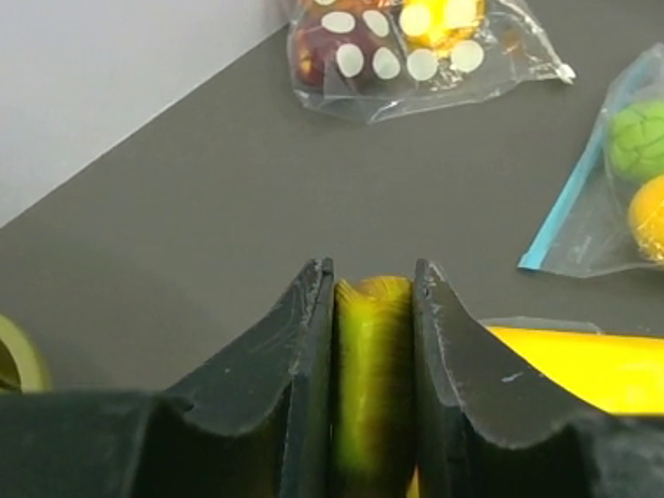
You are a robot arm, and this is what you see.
Q1. Need depth of the spot at pixel column 544, row 62 from the camera. [mm] Number only.
A1. 594

Q2. Depth to the spot at pixel column 268, row 317, please. [mm] Number only.
A2. 111

Q3. I need the actual distance from the spot at pixel column 402, row 196 to the spot at pixel column 556, row 238, not the on-screen one. [mm] Number only.
A3. 127

Q4. Could you estimate how far the spot at pixel column 402, row 196 is from the camera, in mm? Number only.
A4. 558

Q5. What's the distance to the spot at pixel column 163, row 158 from the camera position, in mm? Number only.
A5. 627

Q6. how far apart the spot at pixel column 163, row 158 and the spot at pixel column 362, row 359
[mm] Number only.
A6. 541

